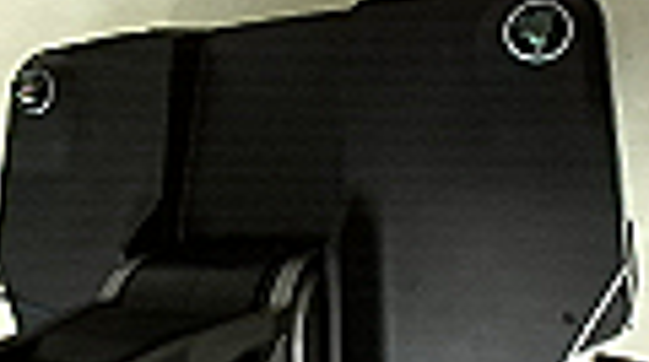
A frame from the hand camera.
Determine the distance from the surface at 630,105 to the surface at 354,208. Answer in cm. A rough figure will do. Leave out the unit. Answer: 43
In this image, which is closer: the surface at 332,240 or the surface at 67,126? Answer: surface at 332,240
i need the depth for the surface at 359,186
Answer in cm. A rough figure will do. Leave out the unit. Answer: 43
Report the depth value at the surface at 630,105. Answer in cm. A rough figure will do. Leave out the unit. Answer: 61
